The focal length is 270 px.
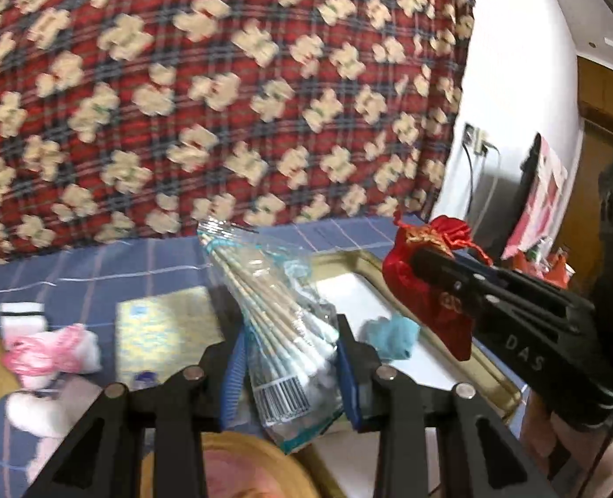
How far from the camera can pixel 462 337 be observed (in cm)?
13.7

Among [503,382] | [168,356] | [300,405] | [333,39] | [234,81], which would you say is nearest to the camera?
[300,405]

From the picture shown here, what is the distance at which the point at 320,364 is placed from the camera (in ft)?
0.32

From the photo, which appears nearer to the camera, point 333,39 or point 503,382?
point 503,382

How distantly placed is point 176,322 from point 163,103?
0.30 m

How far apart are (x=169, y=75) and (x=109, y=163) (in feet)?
0.50

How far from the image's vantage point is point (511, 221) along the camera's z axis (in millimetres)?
715

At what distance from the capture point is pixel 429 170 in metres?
0.61

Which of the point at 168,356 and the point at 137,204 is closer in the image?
the point at 168,356

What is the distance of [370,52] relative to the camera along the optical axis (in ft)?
1.35

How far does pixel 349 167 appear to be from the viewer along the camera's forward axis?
52.8 cm

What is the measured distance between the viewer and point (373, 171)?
56.2 cm

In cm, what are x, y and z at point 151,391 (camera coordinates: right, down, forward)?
(-5.0, 4.7, 6.8)

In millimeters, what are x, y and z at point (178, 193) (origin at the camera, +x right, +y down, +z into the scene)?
(-204, -91, 391)

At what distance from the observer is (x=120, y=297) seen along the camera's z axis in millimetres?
277

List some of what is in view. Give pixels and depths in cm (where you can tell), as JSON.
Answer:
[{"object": "yellow-blue packet", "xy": [162, 332], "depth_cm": 18.8}, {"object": "white bottle", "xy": [21, 319]}]

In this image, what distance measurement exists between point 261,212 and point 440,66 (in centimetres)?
55.5

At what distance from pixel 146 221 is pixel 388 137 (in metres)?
0.51
